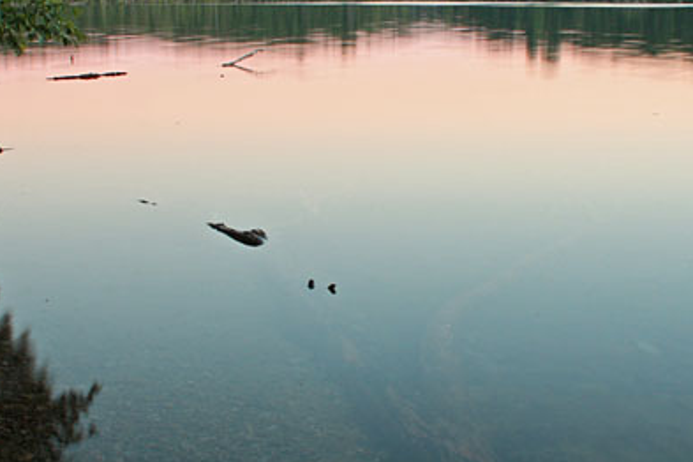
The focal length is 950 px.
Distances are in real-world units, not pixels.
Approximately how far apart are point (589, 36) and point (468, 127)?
53600 millimetres

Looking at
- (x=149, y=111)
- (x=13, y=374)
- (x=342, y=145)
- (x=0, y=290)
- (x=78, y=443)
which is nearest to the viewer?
(x=78, y=443)

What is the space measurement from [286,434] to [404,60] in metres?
44.2

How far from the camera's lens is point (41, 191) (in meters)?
17.4

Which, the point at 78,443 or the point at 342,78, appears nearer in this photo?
the point at 78,443

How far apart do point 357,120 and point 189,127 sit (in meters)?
4.82

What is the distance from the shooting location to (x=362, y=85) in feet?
123

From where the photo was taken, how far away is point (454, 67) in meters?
46.0

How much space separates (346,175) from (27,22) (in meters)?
10.0

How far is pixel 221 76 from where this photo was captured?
40.5 m

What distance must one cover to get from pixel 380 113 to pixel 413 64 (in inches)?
805

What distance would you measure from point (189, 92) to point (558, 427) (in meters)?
27.8

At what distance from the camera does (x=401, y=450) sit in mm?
7847

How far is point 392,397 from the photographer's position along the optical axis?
29.1ft

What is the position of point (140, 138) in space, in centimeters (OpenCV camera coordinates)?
(-519, -234, 2381)

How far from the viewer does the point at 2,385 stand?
28.0ft

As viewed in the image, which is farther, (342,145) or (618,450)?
(342,145)

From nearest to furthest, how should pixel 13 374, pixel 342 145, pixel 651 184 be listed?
pixel 13 374 < pixel 651 184 < pixel 342 145

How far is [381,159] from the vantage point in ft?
68.8

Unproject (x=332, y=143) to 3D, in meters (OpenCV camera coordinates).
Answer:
(-0.35, -2.14, 23.19)

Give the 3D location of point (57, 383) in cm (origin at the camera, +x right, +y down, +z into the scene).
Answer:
(-265, 139, 872)

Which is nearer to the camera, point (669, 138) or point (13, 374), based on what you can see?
point (13, 374)

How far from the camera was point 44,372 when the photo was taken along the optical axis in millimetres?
8952
